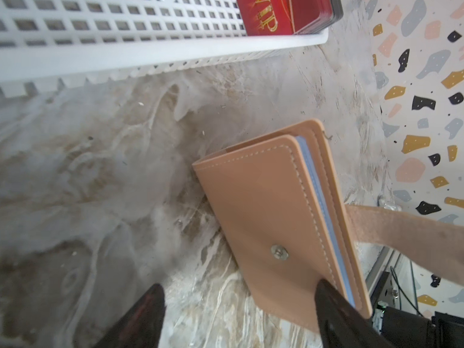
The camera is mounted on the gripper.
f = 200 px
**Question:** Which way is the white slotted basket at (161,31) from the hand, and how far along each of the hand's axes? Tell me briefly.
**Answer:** 44 millimeters to the left, 105 millimeters up and 75 millimeters forward, relative to the hand.

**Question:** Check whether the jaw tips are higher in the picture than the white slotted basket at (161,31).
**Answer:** No.

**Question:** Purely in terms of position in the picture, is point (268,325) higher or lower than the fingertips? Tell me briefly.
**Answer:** Point (268,325) is lower in the picture.

